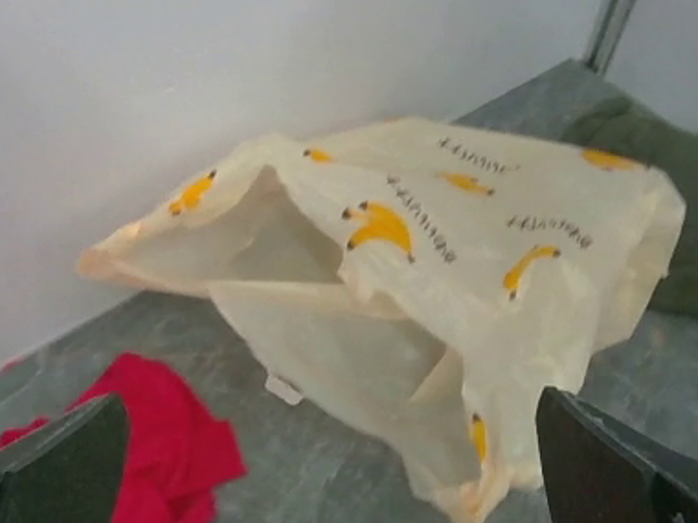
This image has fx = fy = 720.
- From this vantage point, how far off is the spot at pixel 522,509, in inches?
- ~22.1 in
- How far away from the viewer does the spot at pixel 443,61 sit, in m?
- ~0.767 m
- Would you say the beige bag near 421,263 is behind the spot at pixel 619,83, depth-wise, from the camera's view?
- No
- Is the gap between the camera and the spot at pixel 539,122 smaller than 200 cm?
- Yes
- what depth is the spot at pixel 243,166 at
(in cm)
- ~55.2 cm
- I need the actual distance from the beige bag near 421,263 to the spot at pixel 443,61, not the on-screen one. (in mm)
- ~324 mm
